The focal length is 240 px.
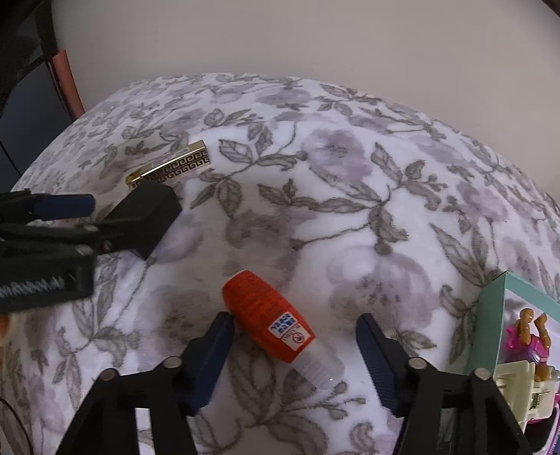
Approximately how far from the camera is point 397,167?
0.196 m

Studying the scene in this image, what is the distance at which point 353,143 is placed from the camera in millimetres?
217

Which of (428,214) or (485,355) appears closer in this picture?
(485,355)

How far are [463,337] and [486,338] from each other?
1.9 centimetres

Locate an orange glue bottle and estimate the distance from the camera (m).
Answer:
(265, 317), 0.107 m

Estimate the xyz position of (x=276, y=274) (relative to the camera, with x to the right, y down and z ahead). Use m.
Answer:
(-0.002, 0.029, 0.142)

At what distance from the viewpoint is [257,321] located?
106 millimetres

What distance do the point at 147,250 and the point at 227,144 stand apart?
0.434ft

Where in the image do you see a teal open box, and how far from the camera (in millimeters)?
(493, 309), 94 millimeters

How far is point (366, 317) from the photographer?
100mm

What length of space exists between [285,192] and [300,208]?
0.021m

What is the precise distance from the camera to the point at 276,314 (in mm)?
109

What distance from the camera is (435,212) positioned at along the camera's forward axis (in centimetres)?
16.5

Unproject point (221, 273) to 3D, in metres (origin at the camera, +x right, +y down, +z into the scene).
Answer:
(-0.037, 0.028, 0.145)

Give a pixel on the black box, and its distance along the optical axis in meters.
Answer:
[146,217], 0.143 meters

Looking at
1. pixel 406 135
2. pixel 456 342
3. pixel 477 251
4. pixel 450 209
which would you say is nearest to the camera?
pixel 456 342

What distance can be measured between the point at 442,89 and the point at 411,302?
1.045ft

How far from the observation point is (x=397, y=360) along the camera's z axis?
0.227 ft

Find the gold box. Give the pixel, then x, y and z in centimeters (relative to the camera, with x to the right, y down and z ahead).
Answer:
(173, 165), at (-9.6, -5.8, 19.5)

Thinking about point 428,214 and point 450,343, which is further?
point 428,214

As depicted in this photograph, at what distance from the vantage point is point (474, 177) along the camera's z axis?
0.193 m
